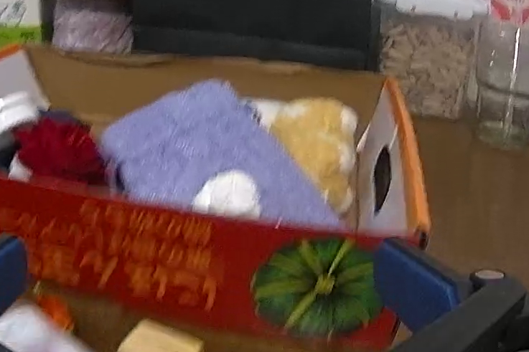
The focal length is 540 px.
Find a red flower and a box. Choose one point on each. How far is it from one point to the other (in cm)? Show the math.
Red flower: pixel (51, 148), depth ≈ 30.0 cm
Box: pixel (174, 264), depth ≈ 22.9 cm
Difference across the image ≈ 8.9 cm
Depth difference = 30.0 - 22.9 = 7.1 cm
Straight-line distance = √(difference across the image² + depth difference²) = √(8.9² + 7.1²) = 11.4 cm
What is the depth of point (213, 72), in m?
0.434
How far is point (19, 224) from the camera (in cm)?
24.6
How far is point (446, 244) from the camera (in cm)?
30.8
